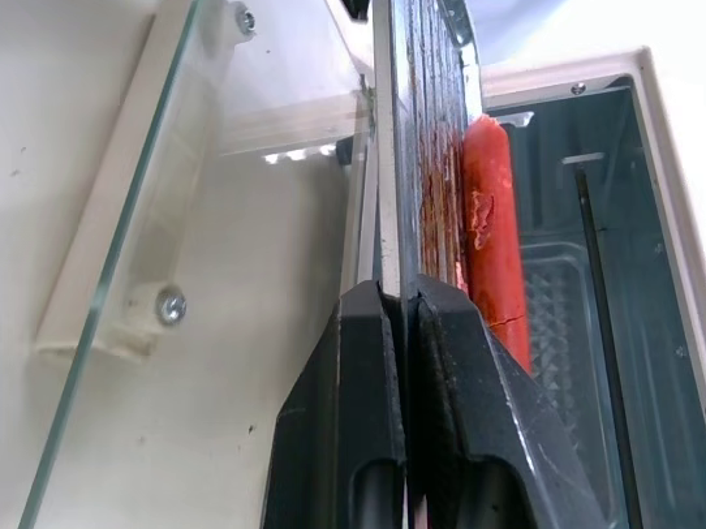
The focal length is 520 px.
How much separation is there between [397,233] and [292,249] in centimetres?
22.0

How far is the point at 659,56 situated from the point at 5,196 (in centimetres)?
27.9

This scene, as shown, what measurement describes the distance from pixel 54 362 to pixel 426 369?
12.3 centimetres

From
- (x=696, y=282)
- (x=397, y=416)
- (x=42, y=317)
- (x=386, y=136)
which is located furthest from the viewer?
(x=696, y=282)

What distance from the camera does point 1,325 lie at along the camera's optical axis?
137 millimetres

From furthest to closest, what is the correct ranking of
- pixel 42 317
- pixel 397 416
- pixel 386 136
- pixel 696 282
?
1. pixel 696 282
2. pixel 42 317
3. pixel 386 136
4. pixel 397 416

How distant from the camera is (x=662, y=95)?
241 mm

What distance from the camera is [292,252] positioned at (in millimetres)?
298

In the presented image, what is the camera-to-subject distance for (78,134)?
0.168 meters

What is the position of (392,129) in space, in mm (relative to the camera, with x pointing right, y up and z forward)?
(7, 22, 85)

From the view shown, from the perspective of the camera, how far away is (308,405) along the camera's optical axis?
63 mm

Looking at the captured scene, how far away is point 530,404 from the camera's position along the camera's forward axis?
0.063 meters

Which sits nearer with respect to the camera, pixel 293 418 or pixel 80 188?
pixel 293 418

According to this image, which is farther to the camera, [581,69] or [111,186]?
[581,69]

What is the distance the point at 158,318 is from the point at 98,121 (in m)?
0.071

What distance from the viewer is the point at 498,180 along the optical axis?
166mm

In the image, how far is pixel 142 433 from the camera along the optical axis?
0.565ft

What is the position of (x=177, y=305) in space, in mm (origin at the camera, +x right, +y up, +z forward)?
(-66, -15, 194)

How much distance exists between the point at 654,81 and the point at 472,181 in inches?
5.65

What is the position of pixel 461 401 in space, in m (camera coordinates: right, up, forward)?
(0.013, -0.016, 0.061)

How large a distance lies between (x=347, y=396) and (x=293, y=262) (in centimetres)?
23.9

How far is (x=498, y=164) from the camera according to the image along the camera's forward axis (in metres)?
0.169

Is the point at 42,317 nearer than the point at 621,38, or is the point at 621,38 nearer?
the point at 42,317
